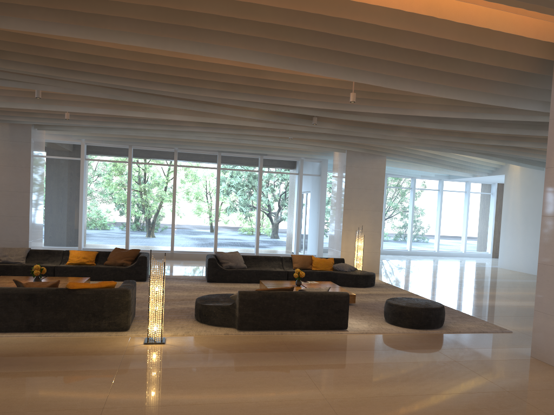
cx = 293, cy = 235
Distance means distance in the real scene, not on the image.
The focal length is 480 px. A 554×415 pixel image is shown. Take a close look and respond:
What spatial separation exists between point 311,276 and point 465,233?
12993 mm

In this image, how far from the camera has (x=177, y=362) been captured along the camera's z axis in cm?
541

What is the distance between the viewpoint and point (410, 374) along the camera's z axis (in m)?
5.43

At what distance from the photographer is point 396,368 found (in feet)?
18.4

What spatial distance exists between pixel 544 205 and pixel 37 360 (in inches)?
252

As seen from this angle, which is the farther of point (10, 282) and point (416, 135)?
point (416, 135)

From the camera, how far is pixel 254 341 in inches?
252

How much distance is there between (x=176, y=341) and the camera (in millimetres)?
6250

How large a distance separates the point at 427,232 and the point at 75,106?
53.8 ft

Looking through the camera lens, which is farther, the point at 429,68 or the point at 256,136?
the point at 256,136

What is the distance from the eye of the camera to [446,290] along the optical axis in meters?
11.7

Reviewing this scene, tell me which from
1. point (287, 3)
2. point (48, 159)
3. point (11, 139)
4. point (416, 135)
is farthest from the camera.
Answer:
point (48, 159)

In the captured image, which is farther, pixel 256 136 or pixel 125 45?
pixel 256 136

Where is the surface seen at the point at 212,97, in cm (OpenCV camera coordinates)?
(-134, -229, 796)

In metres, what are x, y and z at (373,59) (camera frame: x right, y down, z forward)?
(1.01, -2.22, 6.06)

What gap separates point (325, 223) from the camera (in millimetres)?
20759

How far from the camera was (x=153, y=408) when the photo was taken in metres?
4.17

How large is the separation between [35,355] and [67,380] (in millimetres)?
949

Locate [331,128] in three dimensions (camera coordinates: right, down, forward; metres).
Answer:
(0.78, -2.21, 9.95)

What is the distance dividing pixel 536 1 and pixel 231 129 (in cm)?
761

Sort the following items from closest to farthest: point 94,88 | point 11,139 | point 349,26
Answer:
point 349,26, point 94,88, point 11,139

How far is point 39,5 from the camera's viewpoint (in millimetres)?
4737

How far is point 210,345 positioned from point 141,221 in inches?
398
